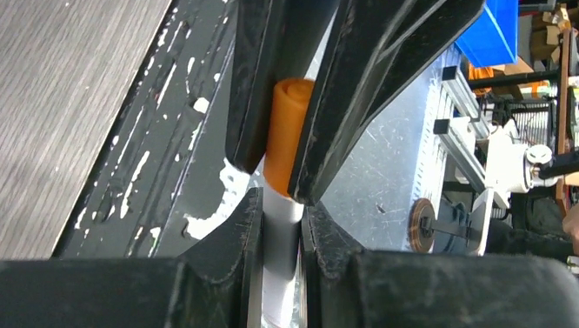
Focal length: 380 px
Of pixel (60, 143) and pixel (395, 160), the one nearer the lens is pixel (60, 143).
Looking through the camera, pixel (551, 52) is about 5.130 m away.
The camera sees pixel (38, 255) at a depth of 0.222 m.
Seen from the camera, pixel (453, 182) lies at a depth of 0.772 m.
